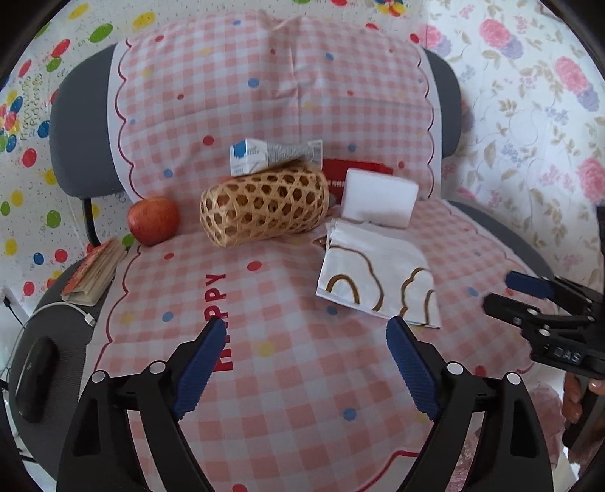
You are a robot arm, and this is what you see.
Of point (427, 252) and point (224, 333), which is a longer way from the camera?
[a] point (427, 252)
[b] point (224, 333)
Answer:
[a]
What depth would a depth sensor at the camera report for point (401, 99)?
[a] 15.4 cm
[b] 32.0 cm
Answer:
[b]
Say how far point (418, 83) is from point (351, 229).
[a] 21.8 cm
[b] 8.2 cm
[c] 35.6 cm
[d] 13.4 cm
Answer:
[c]
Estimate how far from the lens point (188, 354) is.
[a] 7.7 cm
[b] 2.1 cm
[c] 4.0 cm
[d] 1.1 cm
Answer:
[a]
